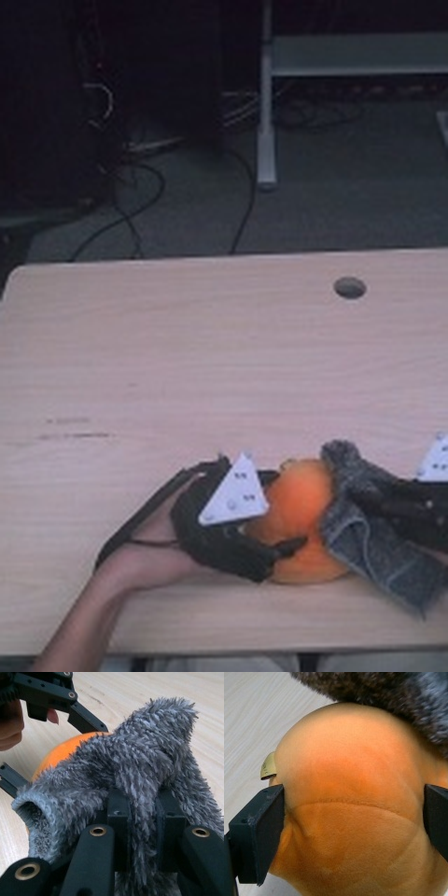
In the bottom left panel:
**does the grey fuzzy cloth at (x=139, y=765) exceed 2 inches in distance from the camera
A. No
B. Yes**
B.

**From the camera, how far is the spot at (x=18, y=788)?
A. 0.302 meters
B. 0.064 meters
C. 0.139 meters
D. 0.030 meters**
C.

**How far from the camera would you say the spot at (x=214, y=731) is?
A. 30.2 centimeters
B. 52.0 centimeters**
A.

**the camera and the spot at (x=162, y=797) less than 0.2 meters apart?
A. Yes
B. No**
A.

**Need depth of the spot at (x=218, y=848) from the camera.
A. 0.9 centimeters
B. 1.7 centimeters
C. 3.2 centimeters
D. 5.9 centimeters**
D.

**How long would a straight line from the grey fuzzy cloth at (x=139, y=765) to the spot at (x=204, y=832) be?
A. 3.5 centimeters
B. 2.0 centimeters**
A.

